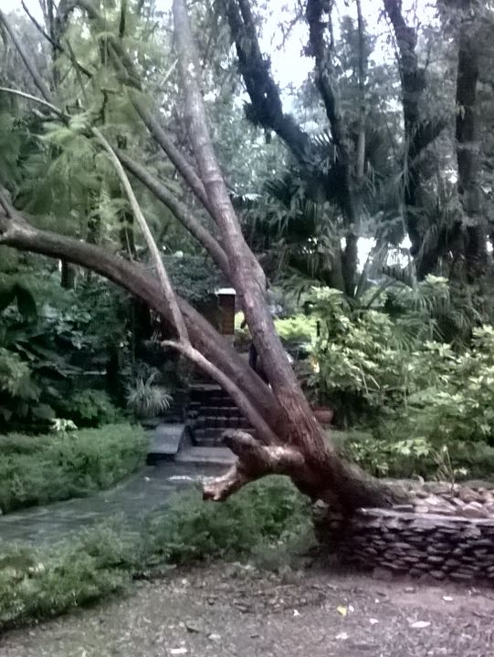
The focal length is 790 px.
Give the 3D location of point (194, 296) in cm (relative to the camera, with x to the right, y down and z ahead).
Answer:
(-82, -50, 1219)

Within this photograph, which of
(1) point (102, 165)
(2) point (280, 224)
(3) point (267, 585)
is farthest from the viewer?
(2) point (280, 224)

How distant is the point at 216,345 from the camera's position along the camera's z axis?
556 centimetres

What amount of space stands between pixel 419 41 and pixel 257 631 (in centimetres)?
834

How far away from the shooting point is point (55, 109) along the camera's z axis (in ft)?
19.6

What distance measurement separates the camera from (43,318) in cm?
1058

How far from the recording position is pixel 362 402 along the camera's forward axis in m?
8.08

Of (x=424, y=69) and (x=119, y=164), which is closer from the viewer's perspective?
(x=119, y=164)

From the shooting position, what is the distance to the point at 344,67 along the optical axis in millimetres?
10547

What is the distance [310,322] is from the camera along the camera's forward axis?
10.2 metres

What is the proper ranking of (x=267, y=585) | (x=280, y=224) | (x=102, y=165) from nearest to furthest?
1. (x=267, y=585)
2. (x=102, y=165)
3. (x=280, y=224)

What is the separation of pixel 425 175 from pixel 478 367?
4363mm

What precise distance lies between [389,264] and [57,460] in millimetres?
4573

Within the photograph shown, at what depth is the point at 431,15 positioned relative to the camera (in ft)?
31.3

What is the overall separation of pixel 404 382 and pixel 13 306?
17.2 ft

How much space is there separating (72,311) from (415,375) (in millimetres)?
5978

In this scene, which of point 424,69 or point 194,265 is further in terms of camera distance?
point 194,265

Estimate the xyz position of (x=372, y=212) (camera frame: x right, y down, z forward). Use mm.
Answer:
(1641, -1527, 10305)

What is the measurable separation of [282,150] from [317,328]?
4600 millimetres

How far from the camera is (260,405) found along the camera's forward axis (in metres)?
5.34

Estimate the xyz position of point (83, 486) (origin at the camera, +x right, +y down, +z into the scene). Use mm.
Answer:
(-1680, 1629, 8078)

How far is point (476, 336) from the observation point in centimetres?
714

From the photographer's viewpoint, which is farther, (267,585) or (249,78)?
(249,78)
